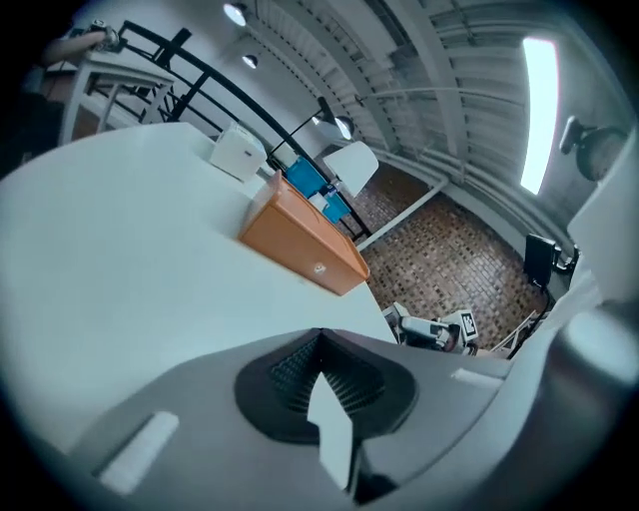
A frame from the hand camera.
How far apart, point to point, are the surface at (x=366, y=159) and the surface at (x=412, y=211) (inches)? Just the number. 83.5
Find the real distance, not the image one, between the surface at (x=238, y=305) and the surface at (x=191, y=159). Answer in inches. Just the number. 10.1
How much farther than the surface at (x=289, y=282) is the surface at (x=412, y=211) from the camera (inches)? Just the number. 78.8
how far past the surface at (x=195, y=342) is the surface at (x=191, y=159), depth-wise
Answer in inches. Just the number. 4.1
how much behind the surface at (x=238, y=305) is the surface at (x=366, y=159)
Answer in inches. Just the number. 18.2
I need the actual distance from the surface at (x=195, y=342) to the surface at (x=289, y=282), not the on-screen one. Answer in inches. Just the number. 5.5
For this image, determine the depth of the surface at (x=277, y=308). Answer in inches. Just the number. 6.3
